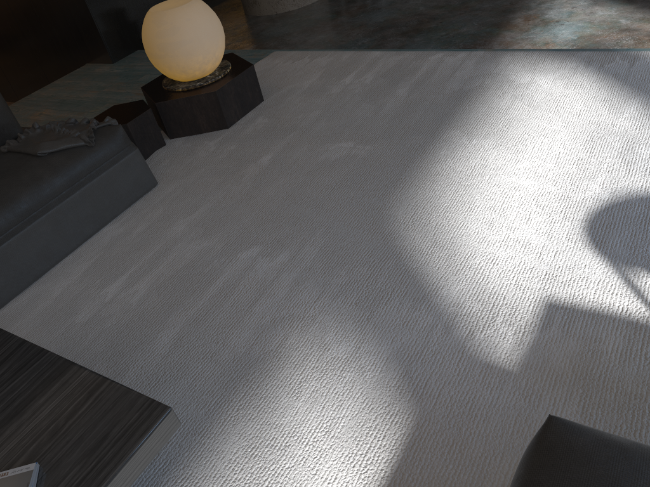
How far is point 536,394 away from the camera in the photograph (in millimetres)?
1480

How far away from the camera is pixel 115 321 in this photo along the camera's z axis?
6.79ft

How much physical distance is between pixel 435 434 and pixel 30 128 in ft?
8.34

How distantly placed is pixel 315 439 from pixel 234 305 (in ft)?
2.14

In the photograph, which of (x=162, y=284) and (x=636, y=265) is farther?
(x=162, y=284)

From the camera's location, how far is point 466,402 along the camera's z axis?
4.92 feet

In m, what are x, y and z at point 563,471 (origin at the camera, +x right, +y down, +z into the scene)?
(0.40, 0.38, 0.95)

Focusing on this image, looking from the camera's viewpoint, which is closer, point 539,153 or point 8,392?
point 8,392

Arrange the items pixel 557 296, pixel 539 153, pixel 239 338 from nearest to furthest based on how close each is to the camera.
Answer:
pixel 557 296 < pixel 239 338 < pixel 539 153

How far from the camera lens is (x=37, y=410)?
4.50 ft

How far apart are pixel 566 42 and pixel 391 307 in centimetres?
346

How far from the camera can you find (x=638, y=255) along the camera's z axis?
1.80 m

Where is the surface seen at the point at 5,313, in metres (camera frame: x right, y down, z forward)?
(-1.28, 0.28, 2.26)

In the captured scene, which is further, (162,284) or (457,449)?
(162,284)

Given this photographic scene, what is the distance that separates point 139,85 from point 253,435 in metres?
3.36

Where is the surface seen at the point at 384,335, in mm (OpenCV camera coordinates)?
(186, 285, 1746)

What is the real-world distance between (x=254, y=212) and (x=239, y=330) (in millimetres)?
707

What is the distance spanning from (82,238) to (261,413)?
139cm

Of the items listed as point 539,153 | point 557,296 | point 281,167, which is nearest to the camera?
point 557,296

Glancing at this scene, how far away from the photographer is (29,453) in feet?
4.18

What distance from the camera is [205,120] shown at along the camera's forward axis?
320cm

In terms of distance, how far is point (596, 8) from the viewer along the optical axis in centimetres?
475

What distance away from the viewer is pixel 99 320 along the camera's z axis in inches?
82.5
